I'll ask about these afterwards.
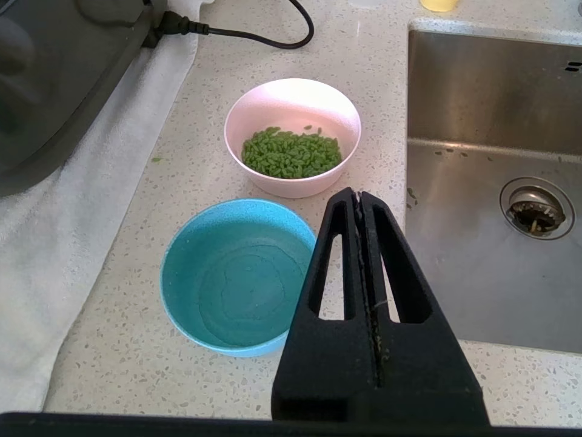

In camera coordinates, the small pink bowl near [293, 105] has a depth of 385 millimeters.
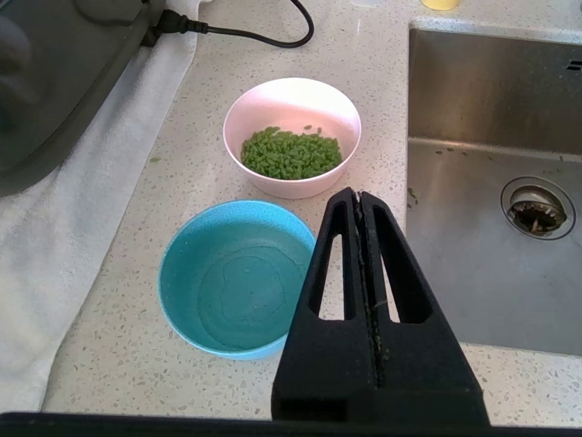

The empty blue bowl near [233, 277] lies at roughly 316 millimeters from the camera.
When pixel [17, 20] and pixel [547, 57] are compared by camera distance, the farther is pixel [547, 57].
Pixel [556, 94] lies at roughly 440 millimeters from the camera.
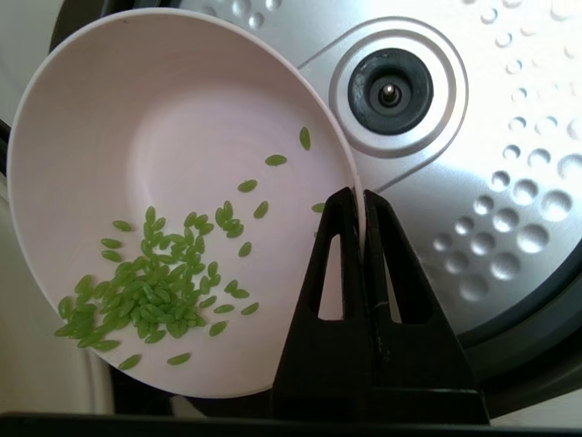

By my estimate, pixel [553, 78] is 138 millimeters from the camera.
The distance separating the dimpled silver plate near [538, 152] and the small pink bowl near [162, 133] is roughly 154 millimeters.
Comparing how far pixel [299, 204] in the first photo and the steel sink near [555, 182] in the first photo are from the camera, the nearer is pixel [299, 204] in the first photo.
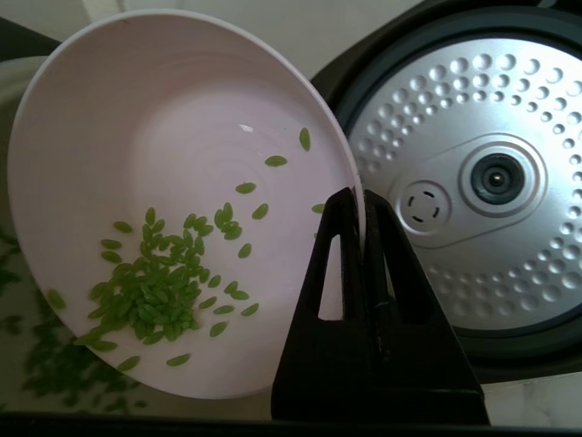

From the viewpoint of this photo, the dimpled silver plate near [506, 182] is 243 millimeters away.
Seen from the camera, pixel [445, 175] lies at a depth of 255 millimeters.
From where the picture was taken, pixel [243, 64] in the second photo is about 426 millimeters away.
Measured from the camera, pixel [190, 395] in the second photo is 291 millimeters away.
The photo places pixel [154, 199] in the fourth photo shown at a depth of 184 millimeters.
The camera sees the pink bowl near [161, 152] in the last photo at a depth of 178 millimeters.
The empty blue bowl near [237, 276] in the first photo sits 310 millimeters from the camera.
